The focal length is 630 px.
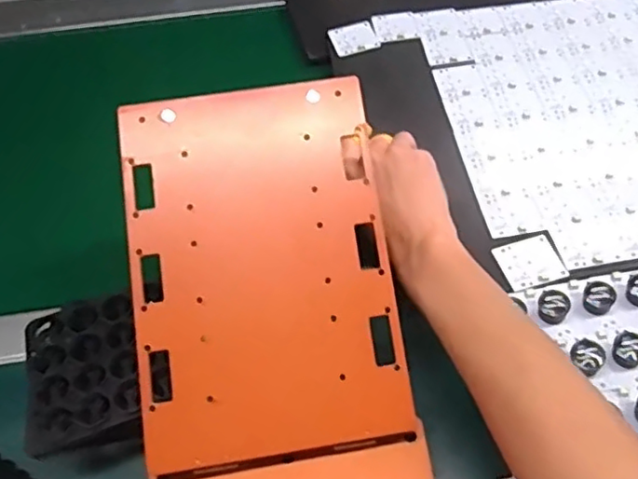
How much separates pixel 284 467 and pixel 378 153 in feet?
0.764

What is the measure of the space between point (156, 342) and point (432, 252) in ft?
0.619

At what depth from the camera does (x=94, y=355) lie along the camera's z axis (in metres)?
0.433

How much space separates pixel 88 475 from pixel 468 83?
1.553 feet

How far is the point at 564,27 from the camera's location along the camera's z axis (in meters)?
0.654

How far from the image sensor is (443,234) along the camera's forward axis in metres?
0.432

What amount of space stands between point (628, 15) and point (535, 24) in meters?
0.104

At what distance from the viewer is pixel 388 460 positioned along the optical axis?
1.244 ft

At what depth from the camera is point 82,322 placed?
453 mm

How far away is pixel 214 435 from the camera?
380mm

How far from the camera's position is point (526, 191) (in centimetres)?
53.1

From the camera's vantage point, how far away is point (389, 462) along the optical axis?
37.8cm

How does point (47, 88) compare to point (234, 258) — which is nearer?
point (234, 258)

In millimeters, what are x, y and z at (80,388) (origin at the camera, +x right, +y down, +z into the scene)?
(-154, 97, 425)

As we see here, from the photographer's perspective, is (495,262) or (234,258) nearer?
(234,258)

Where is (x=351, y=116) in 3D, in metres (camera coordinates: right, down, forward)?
(0.023, -0.082, 0.416)

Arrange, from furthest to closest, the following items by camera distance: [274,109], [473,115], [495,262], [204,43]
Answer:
1. [204,43]
2. [473,115]
3. [495,262]
4. [274,109]

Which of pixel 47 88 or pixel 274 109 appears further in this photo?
pixel 47 88

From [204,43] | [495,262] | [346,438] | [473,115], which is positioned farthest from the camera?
[204,43]

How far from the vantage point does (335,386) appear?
0.382m

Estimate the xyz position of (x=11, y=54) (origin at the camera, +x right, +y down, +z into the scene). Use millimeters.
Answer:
(-371, -225, 797)

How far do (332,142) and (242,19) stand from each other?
1.363 feet

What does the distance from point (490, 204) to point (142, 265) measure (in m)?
0.289
